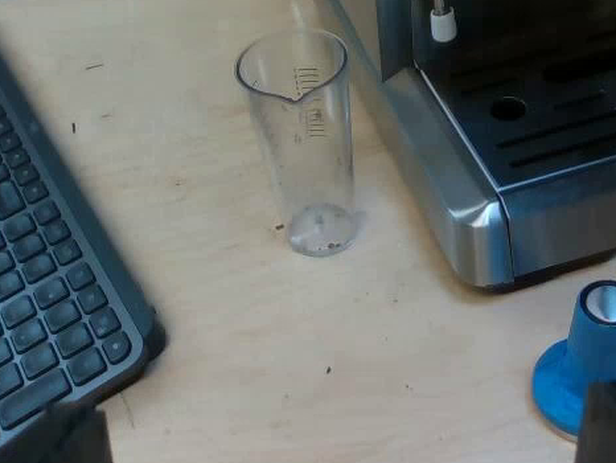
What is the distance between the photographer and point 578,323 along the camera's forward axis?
1.038 ft

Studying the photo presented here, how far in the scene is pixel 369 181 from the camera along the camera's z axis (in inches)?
18.86

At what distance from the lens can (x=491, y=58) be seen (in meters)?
0.451

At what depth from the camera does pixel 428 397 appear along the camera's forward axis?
37.2 cm

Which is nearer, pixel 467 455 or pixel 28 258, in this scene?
pixel 467 455

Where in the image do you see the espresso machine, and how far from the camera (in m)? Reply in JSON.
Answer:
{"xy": [477, 217], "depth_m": 0.375}

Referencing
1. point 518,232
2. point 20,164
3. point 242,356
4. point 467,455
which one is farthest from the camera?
point 20,164

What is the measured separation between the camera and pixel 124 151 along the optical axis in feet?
1.743

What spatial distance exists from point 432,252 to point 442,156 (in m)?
0.057

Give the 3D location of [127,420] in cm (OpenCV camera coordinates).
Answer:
(-8.7, 9.1, 38.7)

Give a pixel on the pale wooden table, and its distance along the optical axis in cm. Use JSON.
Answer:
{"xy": [288, 382], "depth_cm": 38.9}

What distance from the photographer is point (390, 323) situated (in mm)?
405

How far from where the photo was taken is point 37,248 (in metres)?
0.453

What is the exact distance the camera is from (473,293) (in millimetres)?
411

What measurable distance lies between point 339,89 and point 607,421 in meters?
0.277

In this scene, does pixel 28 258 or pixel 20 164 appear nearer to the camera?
pixel 28 258

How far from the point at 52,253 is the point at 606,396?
0.386 meters

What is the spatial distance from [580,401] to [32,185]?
1.096 feet

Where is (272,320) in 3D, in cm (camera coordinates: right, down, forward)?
(-1.8, 4.7, 41.6)

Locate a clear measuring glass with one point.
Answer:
(303, 146)

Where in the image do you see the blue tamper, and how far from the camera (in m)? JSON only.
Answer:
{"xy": [591, 353], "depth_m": 0.318}
